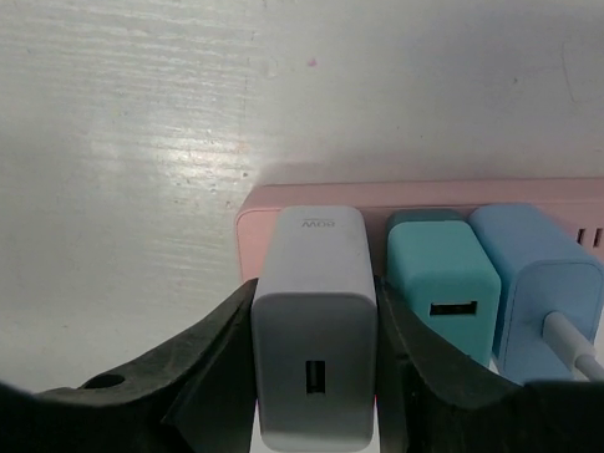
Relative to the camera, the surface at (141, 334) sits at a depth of 8.7 inches.
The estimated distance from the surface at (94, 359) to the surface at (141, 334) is 1.1 inches.
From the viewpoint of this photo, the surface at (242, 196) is 7.5 inches away.
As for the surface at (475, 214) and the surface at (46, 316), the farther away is the surface at (46, 316).
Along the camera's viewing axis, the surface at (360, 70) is 6.6 inches out.
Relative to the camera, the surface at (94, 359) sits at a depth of 9.0 inches.
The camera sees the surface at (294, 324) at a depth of 4.7 inches.
